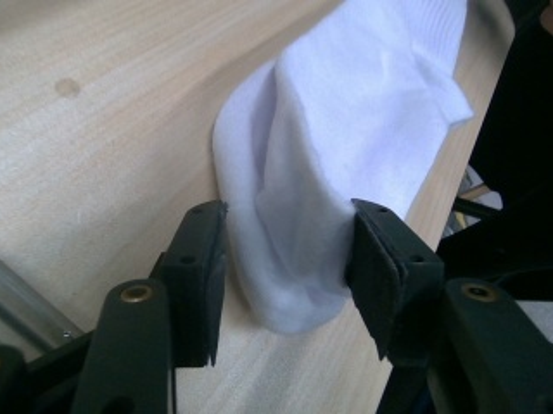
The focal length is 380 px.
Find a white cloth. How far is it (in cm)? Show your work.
Location: (336, 121)
Edges: (245, 81), (413, 196)
Size in the image = sqrt((413 - 245)**2 + (196 - 81)**2) = 204 px
True size ~ 8.0 cm
Distance = focal length * true size / size in the image = 380 * 8.0 / 204 = 14.9 cm
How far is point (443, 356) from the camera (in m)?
0.068
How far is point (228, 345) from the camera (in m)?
0.113
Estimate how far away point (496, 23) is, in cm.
32.5
